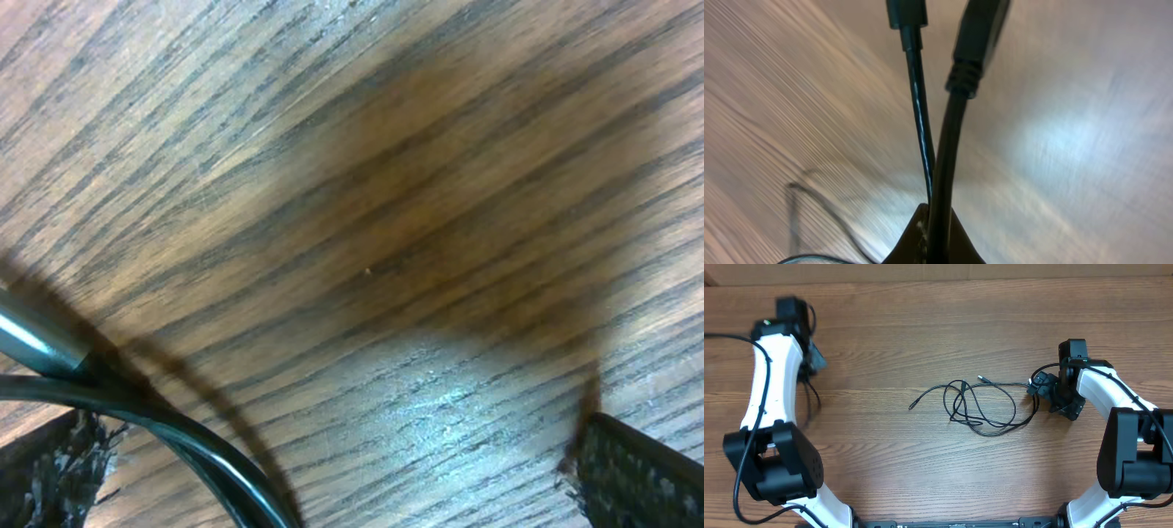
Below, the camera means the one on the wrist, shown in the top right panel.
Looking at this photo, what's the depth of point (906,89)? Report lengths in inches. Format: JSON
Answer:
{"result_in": 9.7}
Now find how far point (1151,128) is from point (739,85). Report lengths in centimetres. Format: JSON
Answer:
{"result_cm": 44.6}
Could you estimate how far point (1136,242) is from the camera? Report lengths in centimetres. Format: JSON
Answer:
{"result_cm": 21.2}
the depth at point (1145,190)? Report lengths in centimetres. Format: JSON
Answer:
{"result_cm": 20.6}
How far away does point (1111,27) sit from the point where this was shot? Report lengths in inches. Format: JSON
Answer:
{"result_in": 7.8}
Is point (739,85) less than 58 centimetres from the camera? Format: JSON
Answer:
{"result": true}
